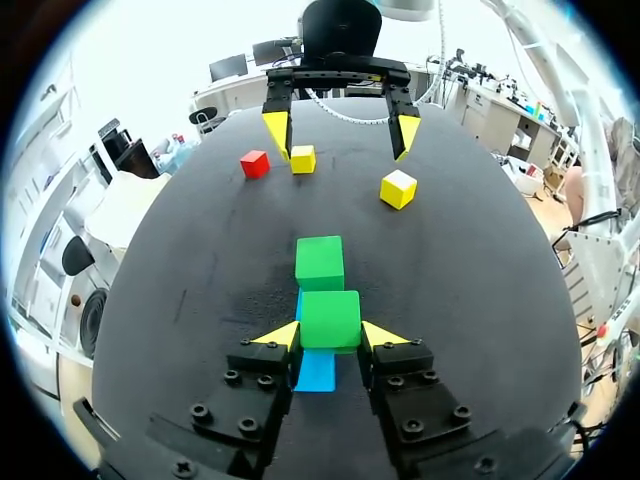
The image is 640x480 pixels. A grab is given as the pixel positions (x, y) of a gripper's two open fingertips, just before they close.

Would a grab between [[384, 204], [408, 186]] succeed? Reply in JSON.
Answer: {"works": true}

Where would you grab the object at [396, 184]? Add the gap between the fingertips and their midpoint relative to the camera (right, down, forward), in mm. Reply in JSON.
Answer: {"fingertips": [[376, 197], [416, 192]], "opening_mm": 55, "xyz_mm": [82, -60, 242]}

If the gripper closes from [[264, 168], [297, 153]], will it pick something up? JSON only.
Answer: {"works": false, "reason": "finger_hits_object"}

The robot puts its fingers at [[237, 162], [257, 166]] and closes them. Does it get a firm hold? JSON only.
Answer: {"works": false, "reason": "finger_hits_object"}

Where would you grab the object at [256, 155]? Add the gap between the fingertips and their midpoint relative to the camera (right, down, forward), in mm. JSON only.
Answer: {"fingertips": [[241, 182], [271, 157]], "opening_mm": 70, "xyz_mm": [-111, -116, 296]}

